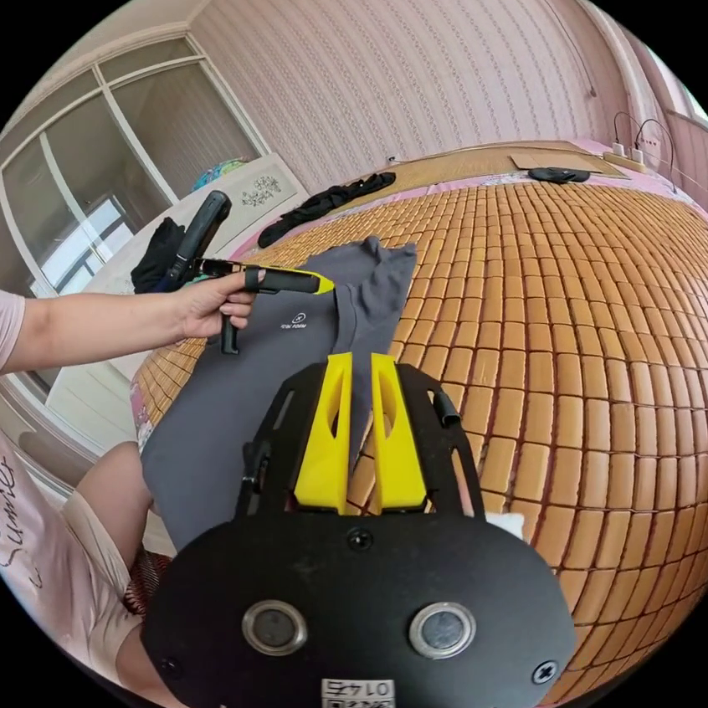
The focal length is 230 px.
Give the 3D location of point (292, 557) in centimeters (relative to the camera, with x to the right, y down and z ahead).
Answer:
(-1.4, 4.5, 3.9)

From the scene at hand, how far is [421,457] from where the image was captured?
67 mm

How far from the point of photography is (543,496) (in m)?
0.103

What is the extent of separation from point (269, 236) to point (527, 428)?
1262mm

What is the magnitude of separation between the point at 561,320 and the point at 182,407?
59.8 cm

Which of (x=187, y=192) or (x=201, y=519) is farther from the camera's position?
(x=187, y=192)

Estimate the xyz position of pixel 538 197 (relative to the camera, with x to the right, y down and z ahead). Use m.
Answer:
(0.390, -0.334, 0.334)

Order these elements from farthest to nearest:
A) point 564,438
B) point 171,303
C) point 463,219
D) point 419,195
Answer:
point 419,195 → point 463,219 → point 171,303 → point 564,438

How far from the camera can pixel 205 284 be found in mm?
241

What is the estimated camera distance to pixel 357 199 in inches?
35.69

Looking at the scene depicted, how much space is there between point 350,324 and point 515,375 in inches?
8.12

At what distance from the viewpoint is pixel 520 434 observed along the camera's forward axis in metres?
0.137

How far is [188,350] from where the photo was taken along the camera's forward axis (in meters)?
0.594

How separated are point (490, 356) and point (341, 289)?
0.870 feet

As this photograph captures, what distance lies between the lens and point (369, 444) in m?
0.189

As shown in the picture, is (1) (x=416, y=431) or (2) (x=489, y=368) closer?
(1) (x=416, y=431)

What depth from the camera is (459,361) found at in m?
0.202

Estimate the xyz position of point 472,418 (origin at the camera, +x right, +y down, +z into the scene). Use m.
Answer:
(0.091, 0.050, 0.163)

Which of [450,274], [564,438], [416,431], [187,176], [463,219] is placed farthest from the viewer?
[187,176]

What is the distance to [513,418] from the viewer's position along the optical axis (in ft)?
0.480

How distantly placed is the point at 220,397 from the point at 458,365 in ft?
1.151

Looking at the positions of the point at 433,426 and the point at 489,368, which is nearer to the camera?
the point at 433,426

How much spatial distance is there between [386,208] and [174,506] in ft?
2.733
